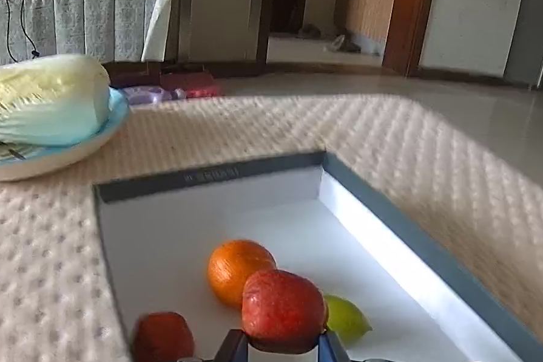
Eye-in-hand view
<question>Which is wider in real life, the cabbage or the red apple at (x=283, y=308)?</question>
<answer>The cabbage</answer>
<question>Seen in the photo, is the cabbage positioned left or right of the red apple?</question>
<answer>Left</answer>
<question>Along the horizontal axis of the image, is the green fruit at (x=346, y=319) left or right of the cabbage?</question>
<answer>Right</answer>
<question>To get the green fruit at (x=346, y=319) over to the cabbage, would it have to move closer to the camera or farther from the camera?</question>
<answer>Farther</answer>
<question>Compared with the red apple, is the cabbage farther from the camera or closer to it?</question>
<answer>Farther</answer>
